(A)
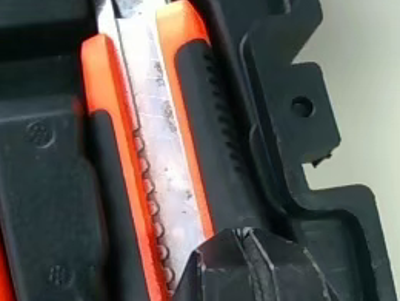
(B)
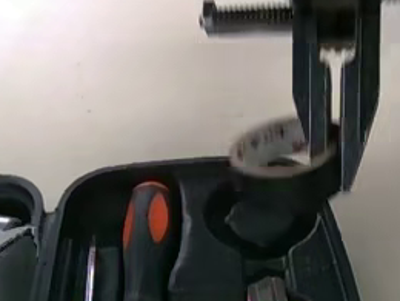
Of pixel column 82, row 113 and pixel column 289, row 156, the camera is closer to pixel column 289, row 156.
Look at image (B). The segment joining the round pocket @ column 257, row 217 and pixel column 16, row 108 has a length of 21.3 centimeters.
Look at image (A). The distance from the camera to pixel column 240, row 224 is 11.5 centimeters.
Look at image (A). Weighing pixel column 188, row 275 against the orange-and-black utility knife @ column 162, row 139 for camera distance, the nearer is pixel column 188, row 275.
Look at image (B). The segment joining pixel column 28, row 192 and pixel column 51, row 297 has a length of 7.5 centimeters.
